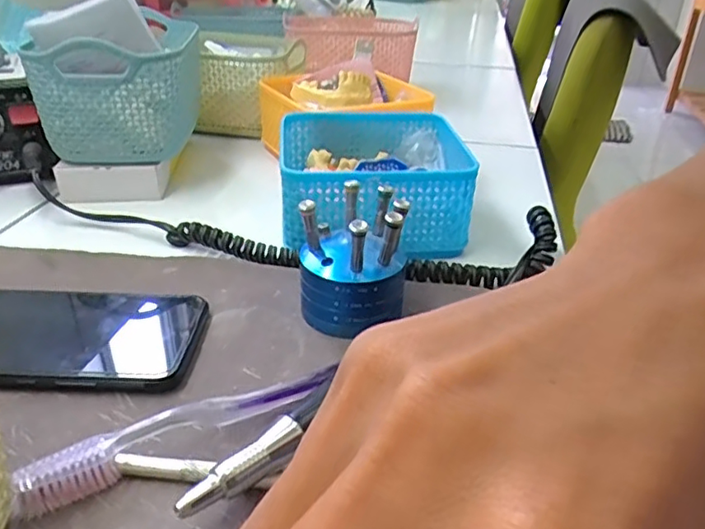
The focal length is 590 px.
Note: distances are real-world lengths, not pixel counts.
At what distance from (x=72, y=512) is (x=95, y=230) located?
0.25 meters

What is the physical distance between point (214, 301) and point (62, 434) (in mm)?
115

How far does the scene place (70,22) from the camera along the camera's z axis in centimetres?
44.2

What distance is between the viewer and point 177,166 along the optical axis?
55.1 cm

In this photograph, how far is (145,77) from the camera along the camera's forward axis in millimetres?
422

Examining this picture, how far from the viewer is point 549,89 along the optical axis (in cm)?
112.3

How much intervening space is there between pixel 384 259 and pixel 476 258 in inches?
4.99

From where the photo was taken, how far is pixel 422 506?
0.09 metres

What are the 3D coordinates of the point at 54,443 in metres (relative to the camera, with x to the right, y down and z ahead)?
(-0.127, 0.077, 0.254)

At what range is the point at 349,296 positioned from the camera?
309 millimetres

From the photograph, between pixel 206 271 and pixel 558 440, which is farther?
pixel 206 271

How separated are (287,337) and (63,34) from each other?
30.6 cm

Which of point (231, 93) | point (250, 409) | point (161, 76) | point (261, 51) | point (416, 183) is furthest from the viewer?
point (261, 51)

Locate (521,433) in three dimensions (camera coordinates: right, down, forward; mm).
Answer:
(25, 25, 87)

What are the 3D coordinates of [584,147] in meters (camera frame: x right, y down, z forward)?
(0.354, -0.179, 0.907)

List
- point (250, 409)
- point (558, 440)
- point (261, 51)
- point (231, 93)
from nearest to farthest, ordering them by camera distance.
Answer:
point (558, 440), point (250, 409), point (231, 93), point (261, 51)

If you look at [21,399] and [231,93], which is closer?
[21,399]

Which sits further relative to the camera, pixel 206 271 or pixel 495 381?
pixel 206 271

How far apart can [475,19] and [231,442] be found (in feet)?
7.42

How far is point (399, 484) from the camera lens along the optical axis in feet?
0.28

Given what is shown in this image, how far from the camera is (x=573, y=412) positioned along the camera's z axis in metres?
0.09

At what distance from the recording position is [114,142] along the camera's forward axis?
0.44m

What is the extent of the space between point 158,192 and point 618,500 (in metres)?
0.44
